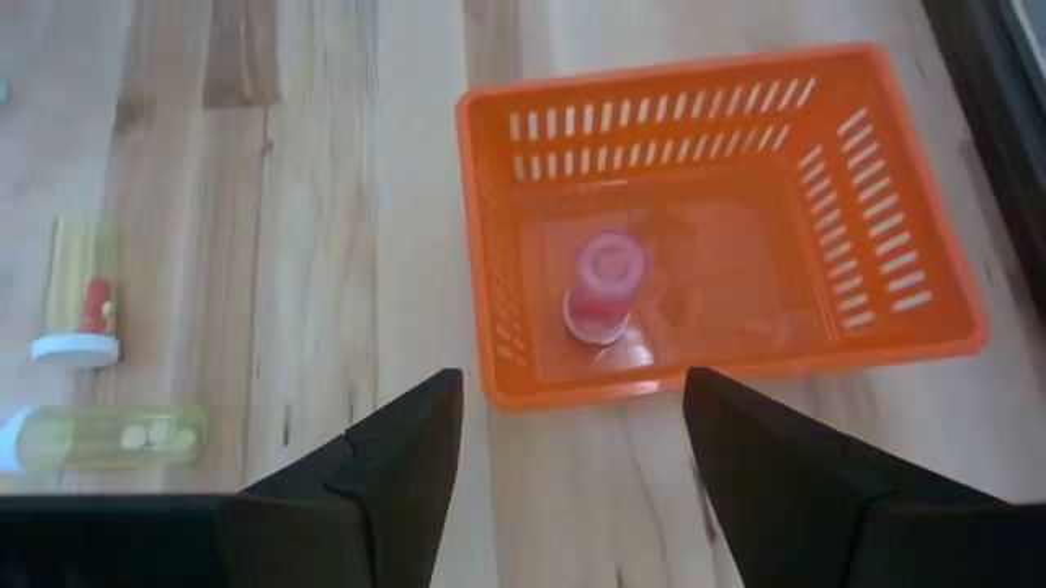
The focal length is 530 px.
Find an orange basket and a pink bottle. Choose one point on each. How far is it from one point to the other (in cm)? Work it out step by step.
Orange basket: pixel (742, 160), depth ~ 23.2 cm
Pink bottle: pixel (612, 258), depth ~ 16.2 cm
Gap across the image ~ 8.4 cm
Depth gap = 23.2 - 16.2 = 7.0 cm
Straight-line distance = sqrt(gap across the image**2 + depth gap**2) = sqrt(8.4**2 + 7.0**2) = 10.9 cm
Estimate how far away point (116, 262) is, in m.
0.237
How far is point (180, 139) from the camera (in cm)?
25.4
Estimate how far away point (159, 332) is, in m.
0.227
